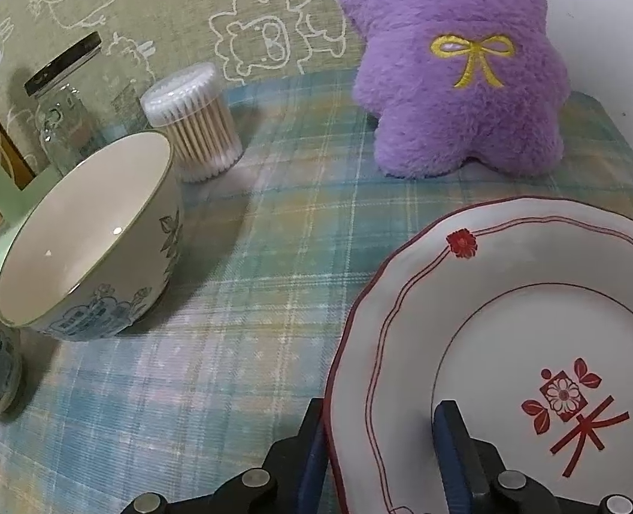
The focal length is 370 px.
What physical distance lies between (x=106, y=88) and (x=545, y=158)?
311 mm

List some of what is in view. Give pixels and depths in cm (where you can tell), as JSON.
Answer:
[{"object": "glass jar", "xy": [59, 94]}, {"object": "plate", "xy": [556, 335], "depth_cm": 12.3}, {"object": "cotton swab tub", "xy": [194, 121], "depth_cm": 22.7}, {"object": "purple plush toy", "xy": [460, 52], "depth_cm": 16.2}]

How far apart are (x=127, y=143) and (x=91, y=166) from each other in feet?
0.100

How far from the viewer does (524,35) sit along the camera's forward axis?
153 mm

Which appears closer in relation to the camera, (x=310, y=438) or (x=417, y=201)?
(x=310, y=438)

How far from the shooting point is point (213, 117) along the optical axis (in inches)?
9.33

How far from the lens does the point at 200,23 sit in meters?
0.289

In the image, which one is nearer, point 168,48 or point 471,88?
point 471,88

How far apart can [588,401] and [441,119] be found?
153 mm

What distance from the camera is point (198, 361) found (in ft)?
0.545

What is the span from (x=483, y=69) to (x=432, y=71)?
27 mm

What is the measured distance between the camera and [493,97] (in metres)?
0.164

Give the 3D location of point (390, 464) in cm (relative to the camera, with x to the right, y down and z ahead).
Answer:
(2.0, 6.0, 9.4)

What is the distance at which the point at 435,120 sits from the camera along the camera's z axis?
0.591ft

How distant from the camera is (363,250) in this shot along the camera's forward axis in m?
0.183

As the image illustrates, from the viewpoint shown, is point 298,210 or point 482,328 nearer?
point 482,328

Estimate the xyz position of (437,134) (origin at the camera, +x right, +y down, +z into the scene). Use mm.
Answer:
(62, -68, 185)

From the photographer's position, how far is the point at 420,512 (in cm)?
8.5
